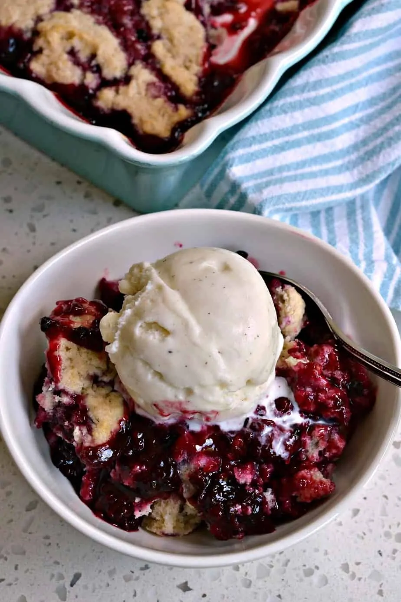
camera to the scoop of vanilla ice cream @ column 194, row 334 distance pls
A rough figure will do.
339 mm
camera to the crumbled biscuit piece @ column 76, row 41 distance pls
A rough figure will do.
417 mm
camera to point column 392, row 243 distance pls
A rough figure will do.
442 mm
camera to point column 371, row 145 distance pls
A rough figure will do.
437 mm
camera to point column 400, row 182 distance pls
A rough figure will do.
445 mm
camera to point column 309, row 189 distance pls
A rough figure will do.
427 mm
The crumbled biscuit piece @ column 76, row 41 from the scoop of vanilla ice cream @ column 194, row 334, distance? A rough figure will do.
153 mm
